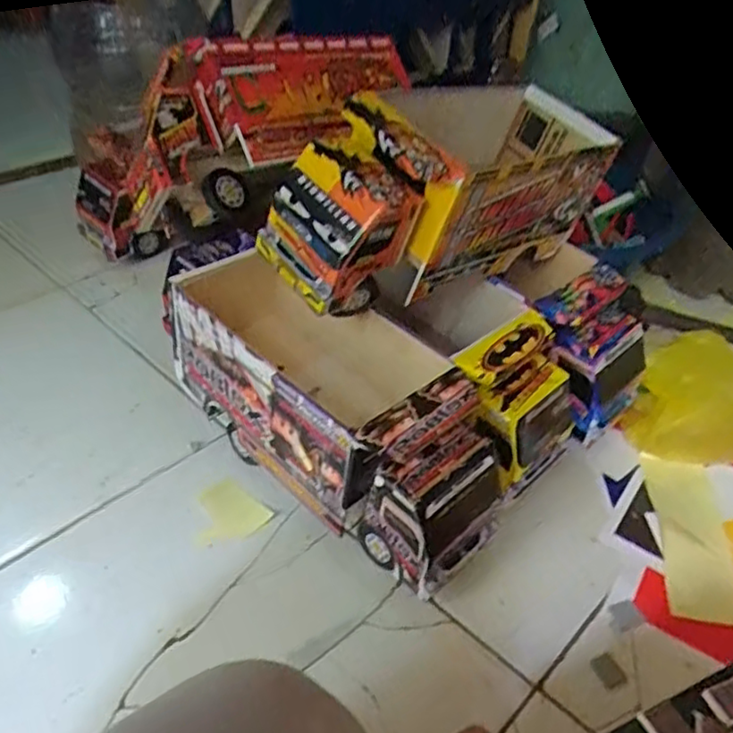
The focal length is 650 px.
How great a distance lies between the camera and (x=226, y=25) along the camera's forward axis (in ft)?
4.152

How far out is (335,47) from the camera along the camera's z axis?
76.2cm

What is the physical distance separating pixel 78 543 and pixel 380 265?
0.375 meters

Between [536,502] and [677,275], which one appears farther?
[677,275]

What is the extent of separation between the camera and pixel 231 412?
2.036 feet

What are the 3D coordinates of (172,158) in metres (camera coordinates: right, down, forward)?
(-0.188, -0.202, 0.636)

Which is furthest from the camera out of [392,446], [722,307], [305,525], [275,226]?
[722,307]

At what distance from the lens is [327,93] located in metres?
0.732

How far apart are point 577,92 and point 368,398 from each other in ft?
2.266

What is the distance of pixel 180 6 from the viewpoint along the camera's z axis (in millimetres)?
1187

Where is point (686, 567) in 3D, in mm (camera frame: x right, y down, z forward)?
(297, 186, 608)

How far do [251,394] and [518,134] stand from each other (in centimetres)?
42.9

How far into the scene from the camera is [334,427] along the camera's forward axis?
0.509 metres

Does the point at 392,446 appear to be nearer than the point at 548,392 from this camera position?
Yes

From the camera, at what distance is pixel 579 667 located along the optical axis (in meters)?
0.532

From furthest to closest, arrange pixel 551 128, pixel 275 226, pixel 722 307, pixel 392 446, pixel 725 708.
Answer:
pixel 722 307
pixel 551 128
pixel 275 226
pixel 392 446
pixel 725 708

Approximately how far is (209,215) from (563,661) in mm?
539

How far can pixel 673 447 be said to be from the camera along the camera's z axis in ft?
2.261

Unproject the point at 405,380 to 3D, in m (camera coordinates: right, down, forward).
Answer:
(0.037, 0.013, 0.622)

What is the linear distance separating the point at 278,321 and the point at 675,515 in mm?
461

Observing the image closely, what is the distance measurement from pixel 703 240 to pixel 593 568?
603mm

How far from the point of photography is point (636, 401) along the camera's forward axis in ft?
2.415

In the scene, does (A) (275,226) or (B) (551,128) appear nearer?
(A) (275,226)
